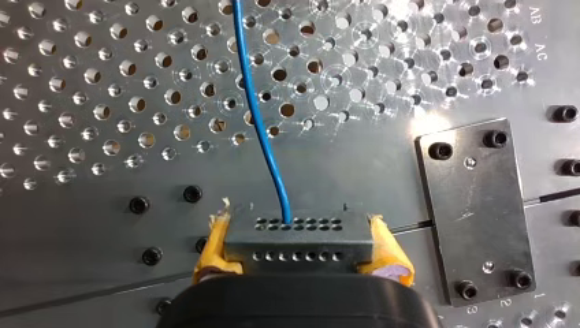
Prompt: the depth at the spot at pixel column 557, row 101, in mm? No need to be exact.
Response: I'd estimate 230 mm.

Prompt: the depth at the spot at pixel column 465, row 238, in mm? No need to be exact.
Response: I'd estimate 232 mm.

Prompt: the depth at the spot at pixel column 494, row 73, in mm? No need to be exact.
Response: I'd estimate 228 mm.

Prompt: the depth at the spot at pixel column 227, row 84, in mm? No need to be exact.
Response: I'd estimate 227 mm.

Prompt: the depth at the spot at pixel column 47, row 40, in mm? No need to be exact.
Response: I'd estimate 224 mm.

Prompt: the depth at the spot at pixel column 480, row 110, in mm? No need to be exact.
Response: I'd estimate 230 mm.

